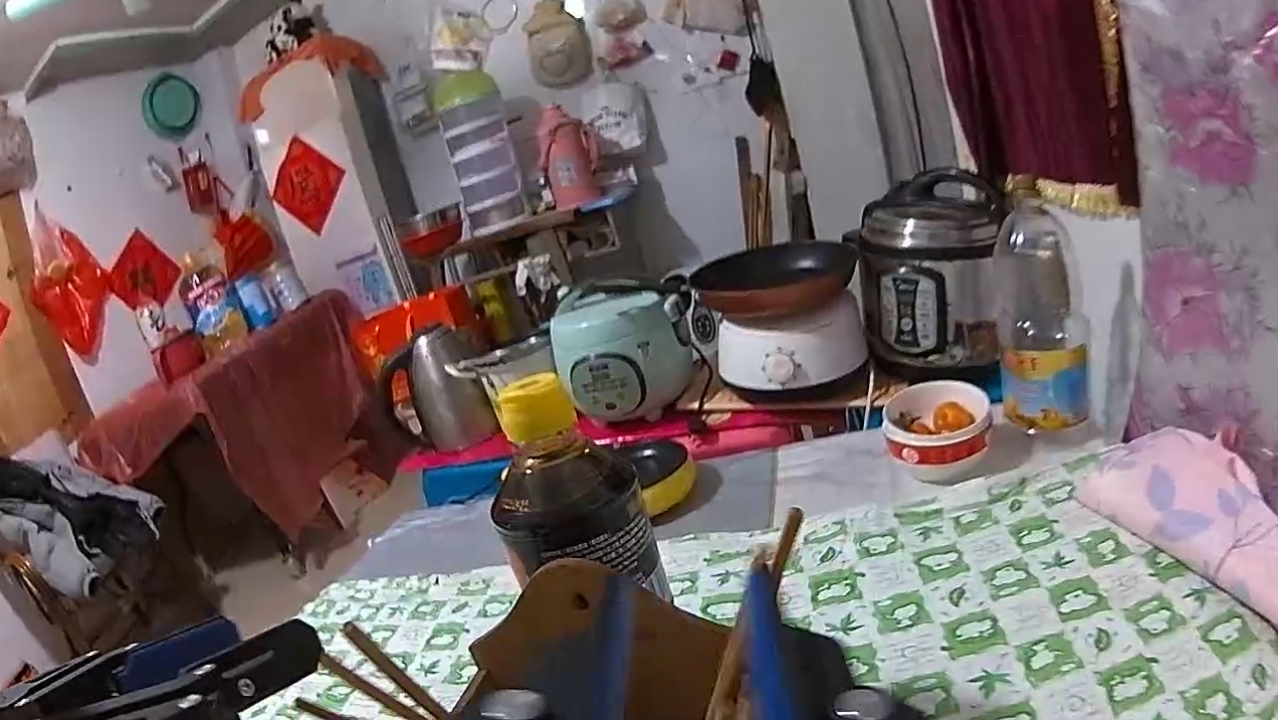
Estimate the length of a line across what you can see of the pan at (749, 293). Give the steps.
Physical size ≈ 22.2 cm
Edge pixels: (697, 294), (854, 267)
Size in the image = √((854 - 697)² + (294 - 267)²) = 159 px
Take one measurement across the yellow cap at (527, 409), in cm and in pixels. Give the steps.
Physical size ≈ 3.4 cm
Edge pixels: (500, 419), (568, 395)
Size in the image = √((568 - 500)² + (419 - 395)²) = 72 px
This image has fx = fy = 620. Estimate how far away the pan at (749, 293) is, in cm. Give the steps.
Distance = focal length · physical size / size in the image = 620 · 22.2 / 159 = 86.6 cm
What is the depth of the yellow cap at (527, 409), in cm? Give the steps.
Distance = focal length · physical size / size in the image = 620 · 3.4 / 72 = 29.3 cm
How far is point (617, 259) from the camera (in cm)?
221.5
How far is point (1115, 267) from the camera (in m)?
0.601
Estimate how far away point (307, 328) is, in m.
1.762
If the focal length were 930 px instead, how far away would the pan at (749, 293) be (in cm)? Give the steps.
Distance = focal length · physical size / size in the image = 930 · 22.2 / 159 = 129.8 cm
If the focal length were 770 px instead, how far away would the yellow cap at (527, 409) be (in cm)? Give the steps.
Distance = focal length · physical size / size in the image = 770 · 3.4 / 72 = 36.4 cm
